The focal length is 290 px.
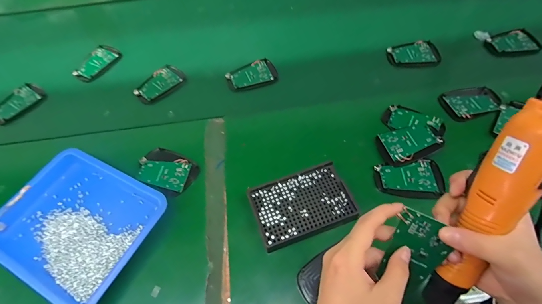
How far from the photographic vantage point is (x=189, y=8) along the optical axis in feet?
2.27

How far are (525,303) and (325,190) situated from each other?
0.785 feet

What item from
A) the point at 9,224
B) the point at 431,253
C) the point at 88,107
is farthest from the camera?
the point at 88,107

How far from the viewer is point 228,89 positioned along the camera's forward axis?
563 mm

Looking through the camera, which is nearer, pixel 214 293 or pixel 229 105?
pixel 214 293

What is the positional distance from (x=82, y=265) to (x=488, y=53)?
0.81 metres

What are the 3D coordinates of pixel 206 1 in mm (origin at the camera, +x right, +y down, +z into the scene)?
(-152, -355, 689)

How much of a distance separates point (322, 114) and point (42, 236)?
473 millimetres

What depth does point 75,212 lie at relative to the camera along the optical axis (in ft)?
1.45

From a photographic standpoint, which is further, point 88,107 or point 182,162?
point 88,107

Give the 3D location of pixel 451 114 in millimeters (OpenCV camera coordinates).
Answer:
(307, -64, 497)

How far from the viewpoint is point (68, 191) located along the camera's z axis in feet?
1.52

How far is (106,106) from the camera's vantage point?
57.0 centimetres

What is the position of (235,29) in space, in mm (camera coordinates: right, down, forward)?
(-81, -279, 666)

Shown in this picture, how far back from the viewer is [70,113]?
567mm

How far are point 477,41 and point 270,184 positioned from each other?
53.3cm

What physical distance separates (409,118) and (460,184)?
257mm

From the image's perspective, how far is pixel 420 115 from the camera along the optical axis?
493mm

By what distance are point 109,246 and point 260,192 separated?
0.22m

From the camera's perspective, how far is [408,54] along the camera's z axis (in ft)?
1.90

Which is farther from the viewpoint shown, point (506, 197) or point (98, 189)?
point (98, 189)

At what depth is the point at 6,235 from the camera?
0.42 m

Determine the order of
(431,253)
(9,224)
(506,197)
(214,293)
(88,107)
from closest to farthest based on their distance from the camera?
(506,197), (431,253), (214,293), (9,224), (88,107)
